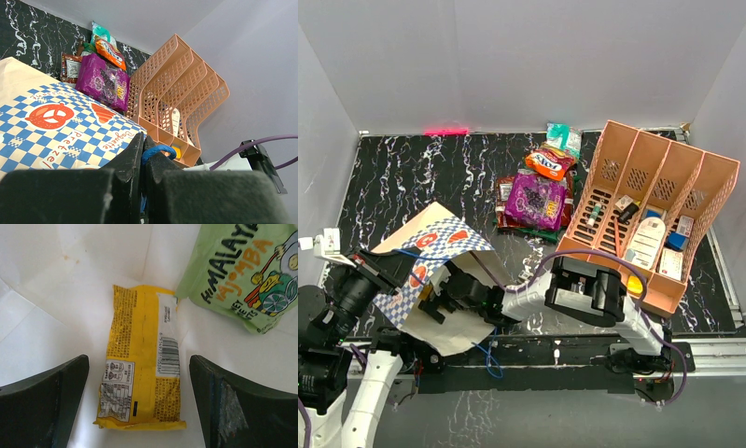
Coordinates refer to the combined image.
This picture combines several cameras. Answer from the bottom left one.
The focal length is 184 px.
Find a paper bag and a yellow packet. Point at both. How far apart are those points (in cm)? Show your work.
Paper bag: pixel (69, 294), depth ≈ 17.6 cm
Yellow packet: pixel (139, 345), depth ≈ 14.5 cm
Gap in the image plane ≈ 8.4 cm
Depth gap = 17.6 - 14.5 = 3.1 cm
Total distance = √(gap in the image plane² + depth gap²) = √(8.4² + 3.1²) = 9.0 cm
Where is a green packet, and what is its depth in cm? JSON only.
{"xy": [242, 266], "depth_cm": 13.9}
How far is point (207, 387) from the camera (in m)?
0.11
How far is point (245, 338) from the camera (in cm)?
17.1
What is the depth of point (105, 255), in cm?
19.2
